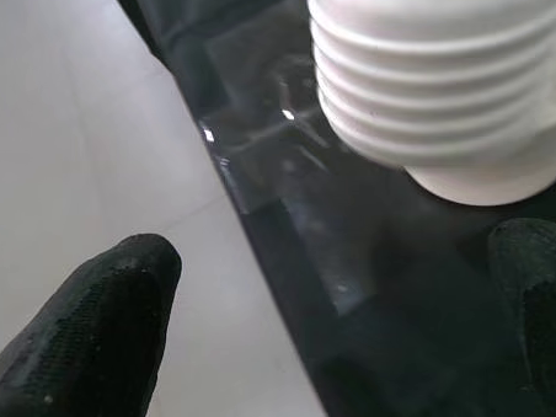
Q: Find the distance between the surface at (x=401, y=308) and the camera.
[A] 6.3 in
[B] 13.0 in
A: A
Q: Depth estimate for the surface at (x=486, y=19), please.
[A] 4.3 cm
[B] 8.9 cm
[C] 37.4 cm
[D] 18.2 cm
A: B
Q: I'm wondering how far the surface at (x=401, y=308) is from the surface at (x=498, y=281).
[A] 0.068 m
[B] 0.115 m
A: A
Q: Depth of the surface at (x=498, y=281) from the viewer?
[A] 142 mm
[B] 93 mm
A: B
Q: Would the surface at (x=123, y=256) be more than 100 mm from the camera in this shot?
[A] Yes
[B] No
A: B
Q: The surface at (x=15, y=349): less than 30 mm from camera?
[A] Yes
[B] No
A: B
